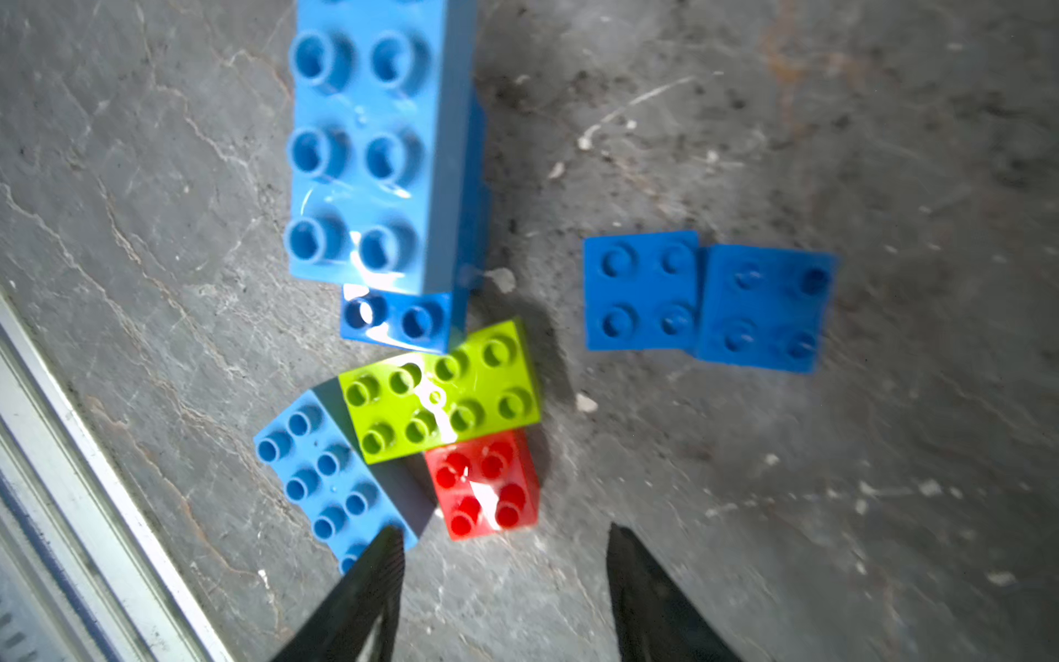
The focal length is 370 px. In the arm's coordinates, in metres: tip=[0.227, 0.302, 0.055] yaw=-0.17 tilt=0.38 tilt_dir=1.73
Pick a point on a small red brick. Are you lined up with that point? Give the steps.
Small red brick: at (485, 486)
Where the gripper would land: (524, 488)
Error right in the image ≈ -0.014 m
Error up in the image ≈ -0.001 m
Image right, in the arm's axes = (cos(yaw), sin(yaw)) = (cos(-0.17), sin(-0.17)) = (0.986, -0.169)
Image up, in the arm's axes = (-sin(yaw), cos(yaw)) = (0.169, 0.986)
Move = error right · image right + error up · image up = -0.014 · (0.986, -0.169) + (-0.001) · (0.169, 0.986) = (-0.014, 0.001) m
Target = tip + move = (0.227, 0.302) + (-0.014, 0.001) = (0.213, 0.303) m
Length of the move = √((-0.014)² + 0.001²) = 0.014 m
Lined up (within 0.02 m)? 0.014 < 0.02, so yes
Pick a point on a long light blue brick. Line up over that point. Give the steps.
Long light blue brick: at (372, 143)
Where the gripper would land: (524, 488)
Error right in the image ≈ -0.026 m
Error up in the image ≈ 0.086 m
Image right, in the arm's axes = (cos(yaw), sin(yaw)) = (cos(-0.17), sin(-0.17)) = (0.986, -0.169)
Image up, in the arm's axes = (-sin(yaw), cos(yaw)) = (0.169, 0.986)
Move = error right · image right + error up · image up = -0.026 · (0.986, -0.169) + 0.086 · (0.169, 0.986) = (-0.011, 0.089) m
Target = tip + move = (0.227, 0.302) + (-0.011, 0.089) = (0.216, 0.391) m
Length of the move = √((-0.011)² + 0.089²) = 0.090 m
Lined up to begin with (within 0.02 m)? 0.090 ≥ 0.02, so no
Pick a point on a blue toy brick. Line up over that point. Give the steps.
Blue toy brick: at (401, 321)
Where the gripper would land: (524, 488)
Error right in the image ≈ -0.030 m
Error up in the image ≈ 0.053 m
Image right, in the arm's axes = (cos(yaw), sin(yaw)) = (cos(-0.17), sin(-0.17)) = (0.986, -0.169)
Image up, in the arm's axes = (-sin(yaw), cos(yaw)) = (0.169, 0.986)
Move = error right · image right + error up · image up = -0.030 · (0.986, -0.169) + 0.053 · (0.169, 0.986) = (-0.021, 0.057) m
Target = tip + move = (0.227, 0.302) + (-0.021, 0.057) = (0.206, 0.359) m
Length of the move = √((-0.021)² + 0.057²) = 0.061 m
Lined up to begin with (within 0.02 m)? 0.061 ≥ 0.02, so no
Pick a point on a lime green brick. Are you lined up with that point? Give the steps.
Lime green brick: at (441, 390)
Where the gripper would land: (524, 488)
Error right in the image ≈ -0.027 m
Error up in the image ≈ 0.030 m
Image right, in the arm's axes = (cos(yaw), sin(yaw)) = (cos(-0.17), sin(-0.17)) = (0.986, -0.169)
Image up, in the arm's axes = (-sin(yaw), cos(yaw)) = (0.169, 0.986)
Move = error right · image right + error up · image up = -0.027 · (0.986, -0.169) + 0.030 · (0.169, 0.986) = (-0.022, 0.034) m
Target = tip + move = (0.227, 0.302) + (-0.022, 0.034) = (0.205, 0.336) m
Length of the move = √((-0.022)² + 0.034²) = 0.040 m
Lined up (within 0.02 m)? 0.040 ≥ 0.02, so no
